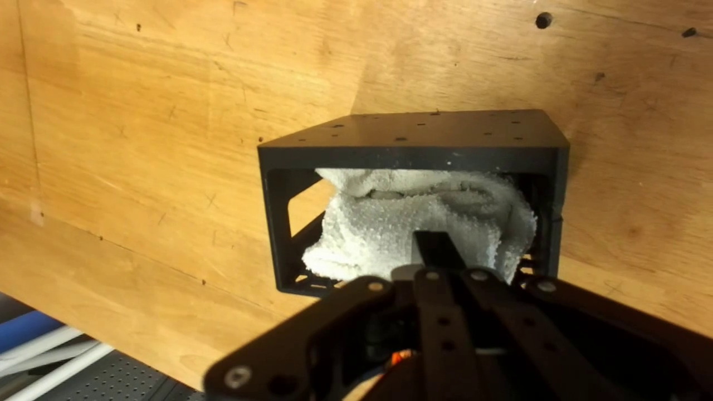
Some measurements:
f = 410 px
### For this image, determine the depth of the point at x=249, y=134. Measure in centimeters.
34.8cm

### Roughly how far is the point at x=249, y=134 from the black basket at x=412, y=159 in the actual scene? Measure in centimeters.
21.2cm

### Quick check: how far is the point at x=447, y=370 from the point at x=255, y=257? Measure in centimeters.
32.8cm

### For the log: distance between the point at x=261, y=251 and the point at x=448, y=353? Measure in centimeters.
31.6cm

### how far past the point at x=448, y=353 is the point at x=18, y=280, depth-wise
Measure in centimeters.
44.1cm

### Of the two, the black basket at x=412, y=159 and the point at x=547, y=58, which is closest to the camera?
The black basket at x=412, y=159

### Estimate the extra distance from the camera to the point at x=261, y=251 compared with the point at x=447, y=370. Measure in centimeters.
30.2cm

